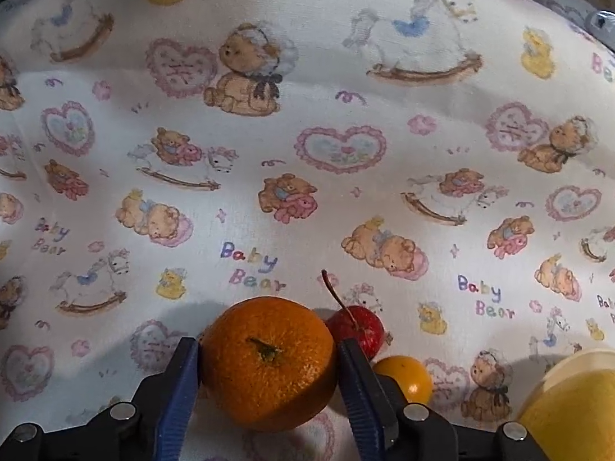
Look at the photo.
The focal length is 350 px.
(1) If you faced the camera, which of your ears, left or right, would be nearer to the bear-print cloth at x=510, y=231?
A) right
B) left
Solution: B)
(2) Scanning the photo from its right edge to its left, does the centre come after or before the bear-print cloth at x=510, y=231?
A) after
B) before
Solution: A)
